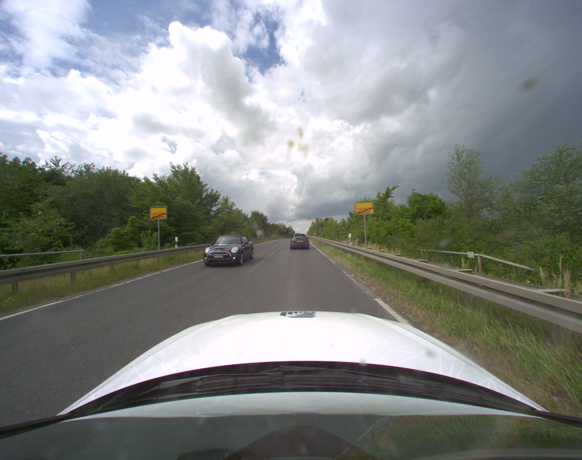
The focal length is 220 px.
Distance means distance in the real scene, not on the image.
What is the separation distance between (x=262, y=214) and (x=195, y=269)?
180 feet

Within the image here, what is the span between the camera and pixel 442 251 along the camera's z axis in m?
6.64

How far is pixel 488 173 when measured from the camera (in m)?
13.7

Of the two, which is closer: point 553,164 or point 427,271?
point 427,271

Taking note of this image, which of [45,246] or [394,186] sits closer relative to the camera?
[45,246]

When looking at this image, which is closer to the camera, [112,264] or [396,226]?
[112,264]

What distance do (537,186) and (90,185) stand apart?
29.7 m

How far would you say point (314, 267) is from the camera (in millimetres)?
9174

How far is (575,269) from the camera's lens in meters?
3.66

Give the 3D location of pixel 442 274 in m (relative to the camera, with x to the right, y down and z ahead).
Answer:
(2.72, 0.83, 4.01)

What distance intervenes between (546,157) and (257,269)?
15.8m

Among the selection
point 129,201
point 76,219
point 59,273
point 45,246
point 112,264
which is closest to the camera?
point 59,273

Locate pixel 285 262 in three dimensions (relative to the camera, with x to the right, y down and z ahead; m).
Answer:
(-0.47, 1.69, 11.12)

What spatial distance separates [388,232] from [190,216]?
15836 millimetres

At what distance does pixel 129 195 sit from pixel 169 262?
12.8 metres

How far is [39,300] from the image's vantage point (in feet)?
16.4

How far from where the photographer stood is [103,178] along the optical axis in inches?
735

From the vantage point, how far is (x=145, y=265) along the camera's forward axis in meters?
9.69

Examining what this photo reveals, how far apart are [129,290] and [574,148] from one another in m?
19.6

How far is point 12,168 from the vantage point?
18.0 meters

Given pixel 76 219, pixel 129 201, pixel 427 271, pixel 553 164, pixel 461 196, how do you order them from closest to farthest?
pixel 427 271
pixel 553 164
pixel 461 196
pixel 129 201
pixel 76 219

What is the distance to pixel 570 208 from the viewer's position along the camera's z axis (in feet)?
31.0

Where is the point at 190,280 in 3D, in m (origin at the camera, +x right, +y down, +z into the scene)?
(-3.38, 1.65, 7.00)
